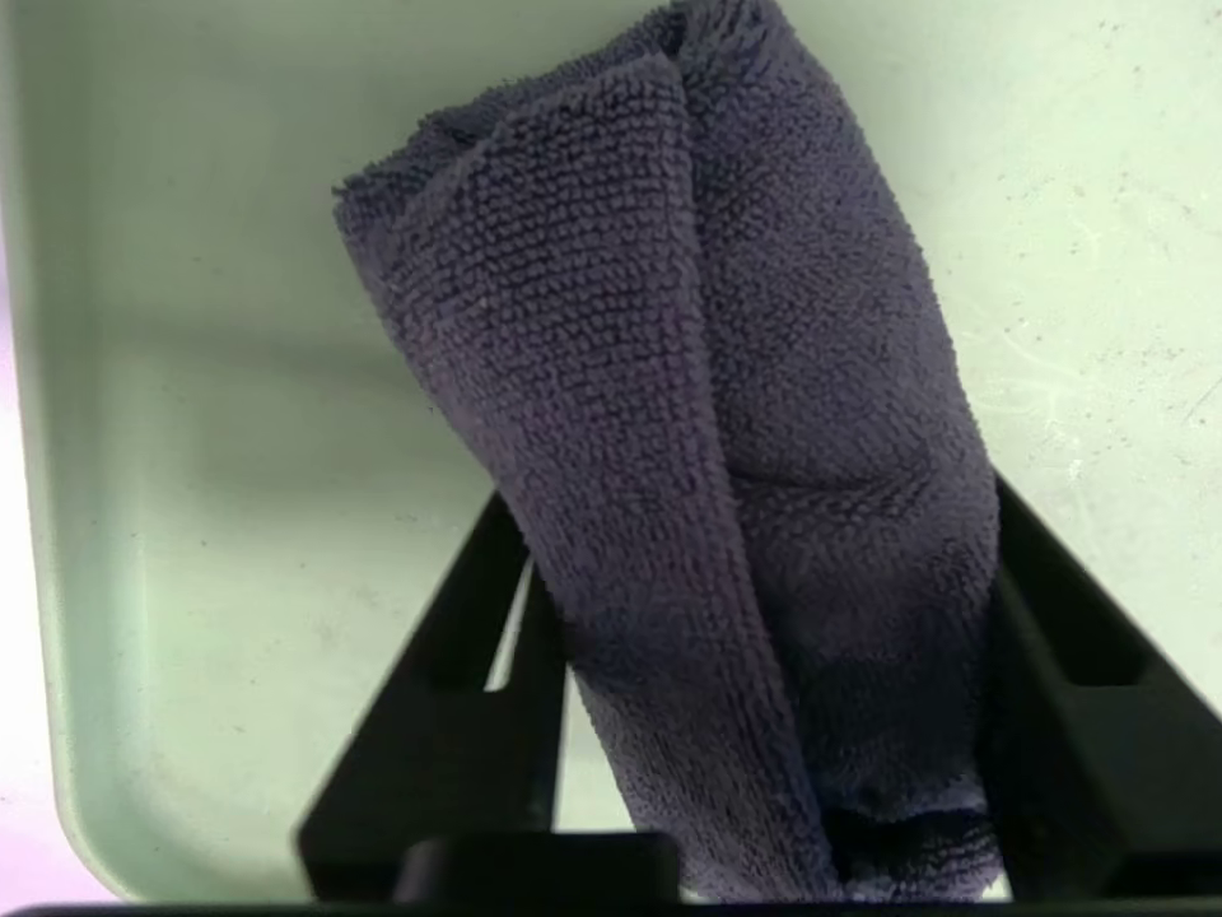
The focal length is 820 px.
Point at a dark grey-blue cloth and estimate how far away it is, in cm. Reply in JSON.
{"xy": [634, 250], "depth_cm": 7.0}
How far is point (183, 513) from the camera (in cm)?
12.6
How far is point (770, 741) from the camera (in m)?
0.09
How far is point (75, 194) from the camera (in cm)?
10.6
